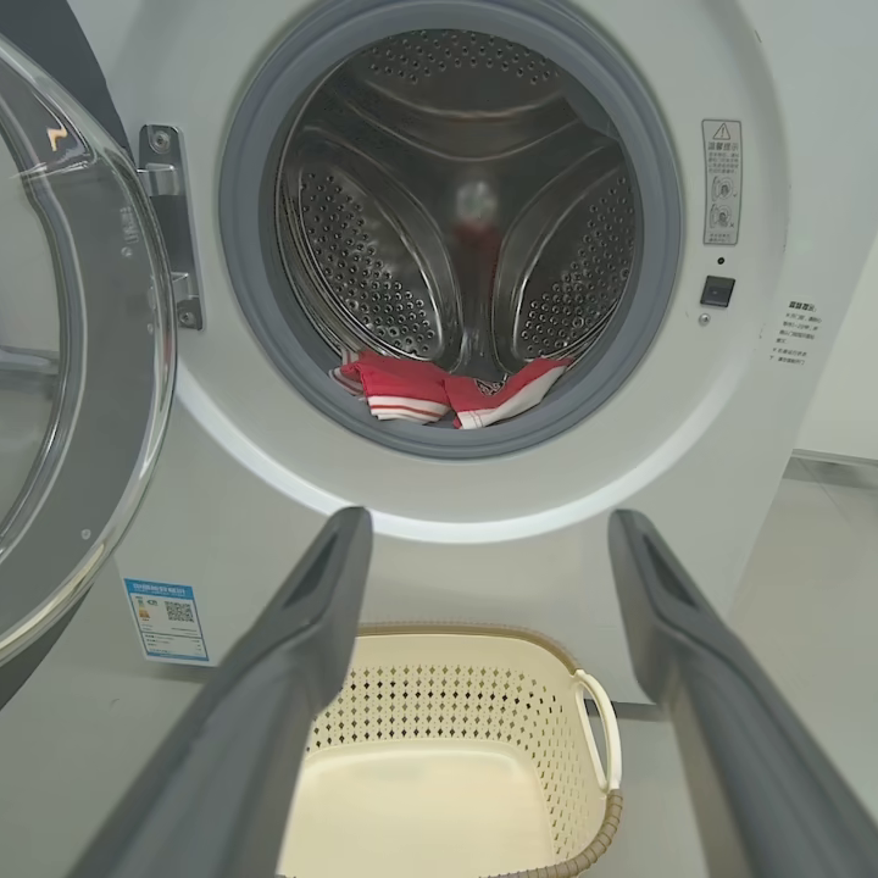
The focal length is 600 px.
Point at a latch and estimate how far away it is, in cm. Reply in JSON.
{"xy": [161, 156], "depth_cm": 39.7}
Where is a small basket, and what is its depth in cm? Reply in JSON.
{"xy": [459, 784], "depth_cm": 56.3}
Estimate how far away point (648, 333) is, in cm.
44.6
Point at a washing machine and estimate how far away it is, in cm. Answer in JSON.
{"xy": [95, 211], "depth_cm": 28.7}
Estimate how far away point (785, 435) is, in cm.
47.0
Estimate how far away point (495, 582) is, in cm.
54.7
